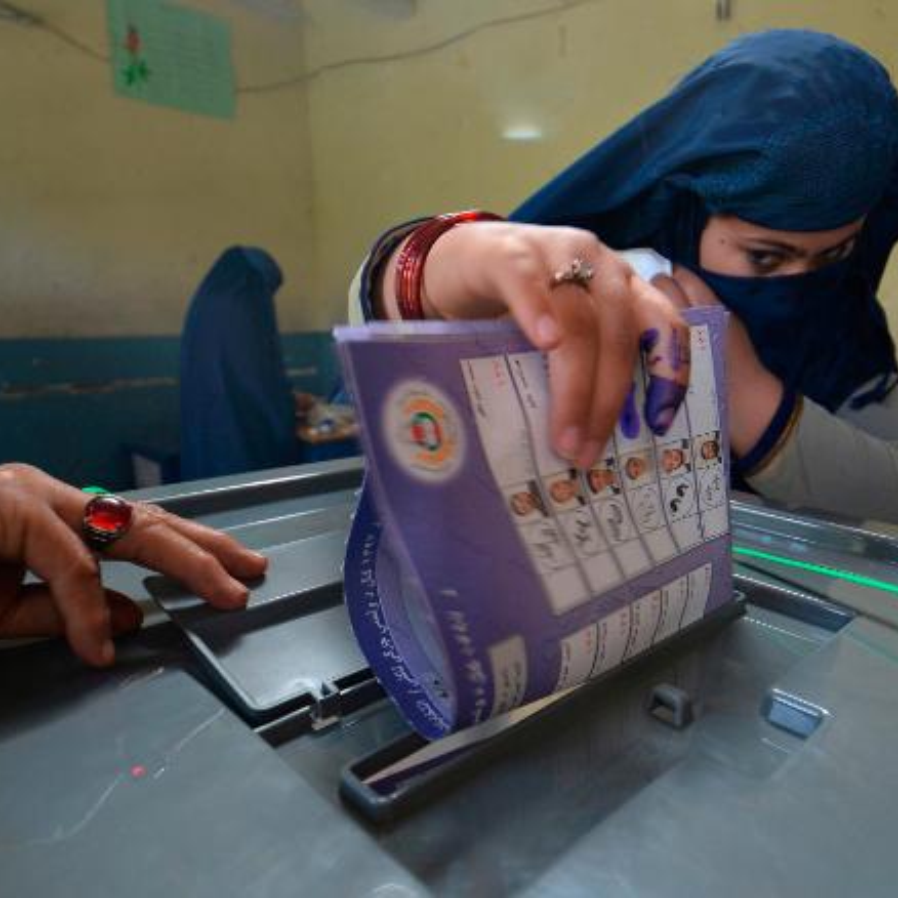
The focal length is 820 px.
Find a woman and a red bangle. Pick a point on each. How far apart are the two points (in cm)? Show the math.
Woman: pixel (728, 236), depth ≈ 64.3 cm
Red bangle: pixel (419, 257), depth ≈ 44.6 cm
Gap across the image ≈ 22.0 cm
Depth gap = 64.3 - 44.6 = 19.7 cm
Straight-line distance = √(gap across the image² + depth gap²) = √(22.0² + 19.7²) = 29.5 cm
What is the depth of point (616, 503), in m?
0.337
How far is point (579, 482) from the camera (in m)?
0.325
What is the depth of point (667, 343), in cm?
34.2
